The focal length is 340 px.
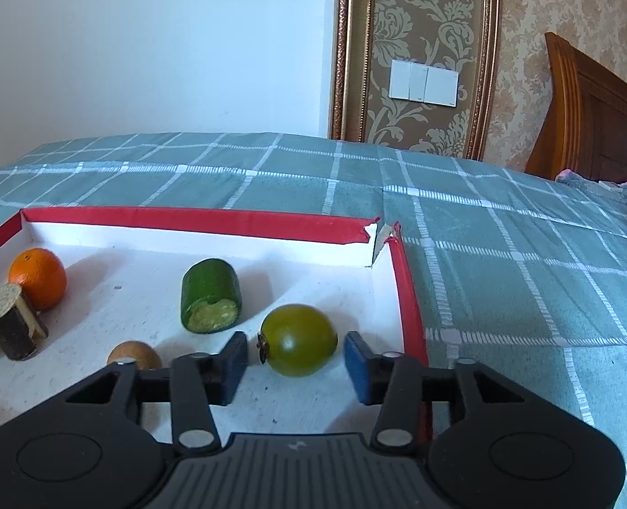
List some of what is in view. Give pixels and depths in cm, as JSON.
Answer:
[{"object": "red-walled box", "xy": [209, 222], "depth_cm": 22.5}, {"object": "cut cucumber stub", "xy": [211, 294], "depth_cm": 16.2}, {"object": "smooth round green tomato", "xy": [299, 339], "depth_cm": 14.6}]

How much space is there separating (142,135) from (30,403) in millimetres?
526

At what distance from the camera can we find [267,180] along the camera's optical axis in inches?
14.26

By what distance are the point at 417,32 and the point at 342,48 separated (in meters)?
0.184

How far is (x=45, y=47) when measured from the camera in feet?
1.715

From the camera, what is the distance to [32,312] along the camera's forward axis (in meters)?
0.144

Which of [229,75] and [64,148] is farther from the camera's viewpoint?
[229,75]

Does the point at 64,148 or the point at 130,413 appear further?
the point at 64,148

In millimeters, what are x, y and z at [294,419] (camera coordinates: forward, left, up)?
(140, 8, -74)

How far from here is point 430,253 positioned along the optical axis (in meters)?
0.261

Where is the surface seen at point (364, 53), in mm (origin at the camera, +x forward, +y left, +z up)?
(615, -111, 421)

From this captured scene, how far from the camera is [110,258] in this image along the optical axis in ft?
0.730

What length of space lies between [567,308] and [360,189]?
0.777 ft

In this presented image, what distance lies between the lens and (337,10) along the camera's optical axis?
0.552 metres

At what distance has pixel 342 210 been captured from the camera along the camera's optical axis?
31.3 centimetres

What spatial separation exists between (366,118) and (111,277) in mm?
645

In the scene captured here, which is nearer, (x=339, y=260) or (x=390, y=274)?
(x=390, y=274)

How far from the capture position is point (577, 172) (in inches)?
29.10
